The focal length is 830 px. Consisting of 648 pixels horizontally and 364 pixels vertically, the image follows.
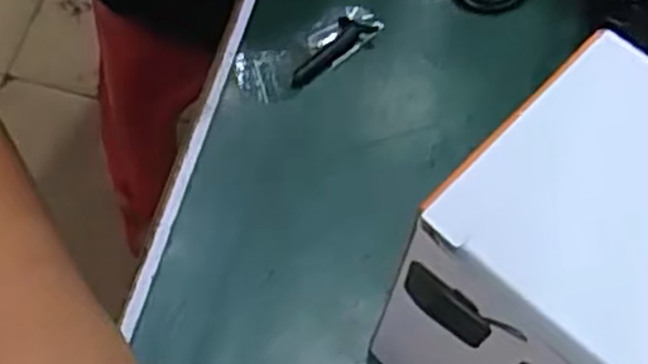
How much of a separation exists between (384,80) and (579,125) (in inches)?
5.89

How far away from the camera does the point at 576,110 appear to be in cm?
18.2

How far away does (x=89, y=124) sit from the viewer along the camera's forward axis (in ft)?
3.58

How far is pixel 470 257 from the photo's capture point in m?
0.17

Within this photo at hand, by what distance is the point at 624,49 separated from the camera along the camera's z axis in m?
0.19

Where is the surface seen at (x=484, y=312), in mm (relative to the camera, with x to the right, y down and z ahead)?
(33, 27, 175)

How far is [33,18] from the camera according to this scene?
1196 mm

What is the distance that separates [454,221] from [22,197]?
153 millimetres

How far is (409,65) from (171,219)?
11.1 centimetres

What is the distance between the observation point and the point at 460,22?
0.33 metres

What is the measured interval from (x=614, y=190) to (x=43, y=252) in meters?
0.17

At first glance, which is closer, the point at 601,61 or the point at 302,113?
the point at 601,61

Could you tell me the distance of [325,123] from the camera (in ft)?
1.04

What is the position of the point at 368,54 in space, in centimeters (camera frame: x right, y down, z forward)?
(1.6, -4.9, 32.6)

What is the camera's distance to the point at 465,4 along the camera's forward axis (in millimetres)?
332

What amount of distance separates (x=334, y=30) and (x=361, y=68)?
18 millimetres

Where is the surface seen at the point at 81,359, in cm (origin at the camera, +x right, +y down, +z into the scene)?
(-6.7, 4.9, 22.1)

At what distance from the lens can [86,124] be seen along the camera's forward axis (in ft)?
3.59

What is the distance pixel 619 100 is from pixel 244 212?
0.15 metres
